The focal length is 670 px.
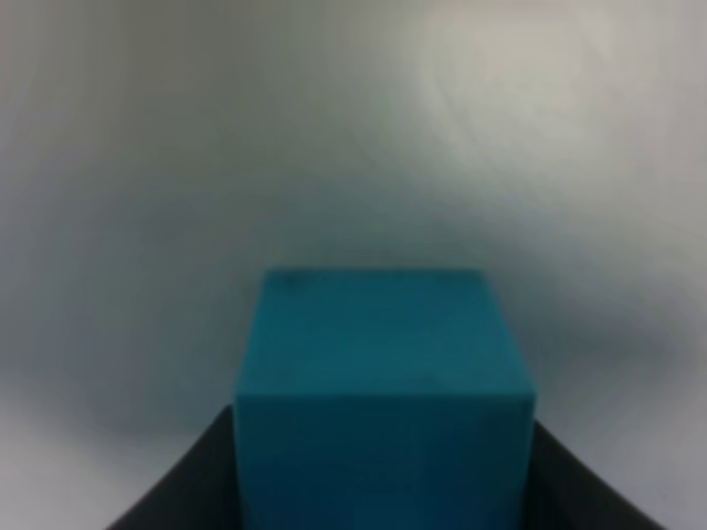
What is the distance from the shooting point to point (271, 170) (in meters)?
0.13

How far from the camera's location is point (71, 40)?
0.419ft

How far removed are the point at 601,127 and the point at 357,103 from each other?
0.05m

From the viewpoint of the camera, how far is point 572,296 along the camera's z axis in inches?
5.69

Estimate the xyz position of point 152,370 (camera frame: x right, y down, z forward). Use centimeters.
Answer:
(-4.6, 2.5, 15.7)

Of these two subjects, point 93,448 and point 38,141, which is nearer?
point 38,141

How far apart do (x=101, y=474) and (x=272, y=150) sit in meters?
0.10

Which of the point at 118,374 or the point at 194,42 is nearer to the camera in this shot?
the point at 194,42

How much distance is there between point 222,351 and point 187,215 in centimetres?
3.4

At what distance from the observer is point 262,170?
5.29 inches

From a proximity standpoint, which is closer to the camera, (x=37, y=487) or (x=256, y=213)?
(x=256, y=213)

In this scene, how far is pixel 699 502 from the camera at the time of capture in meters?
0.17

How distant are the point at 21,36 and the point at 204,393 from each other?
3.34 inches

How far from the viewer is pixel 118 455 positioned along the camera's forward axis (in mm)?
170

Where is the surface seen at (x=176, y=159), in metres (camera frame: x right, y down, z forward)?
(-0.035, -0.020, 0.134)

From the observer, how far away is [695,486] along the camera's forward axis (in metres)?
0.17

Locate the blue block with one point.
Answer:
(382, 387)

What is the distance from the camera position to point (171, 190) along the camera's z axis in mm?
137
